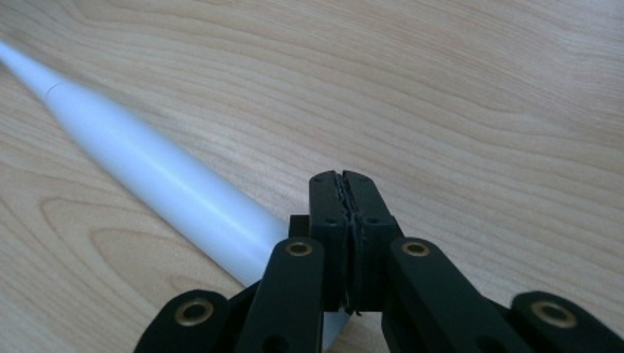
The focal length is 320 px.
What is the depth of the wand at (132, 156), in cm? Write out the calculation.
Real size ≈ 2.6 cm
Edge pixels: (116, 177), (155, 129)
Size in the image = √((155 − 116)² + (177 − 129)²) = 62 px
Distance = focal length × real size / size in the image = 320 × 2.6 / 62 = 13.4 cm
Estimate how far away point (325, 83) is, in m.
0.155
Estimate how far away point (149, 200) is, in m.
0.127
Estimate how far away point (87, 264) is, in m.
0.123
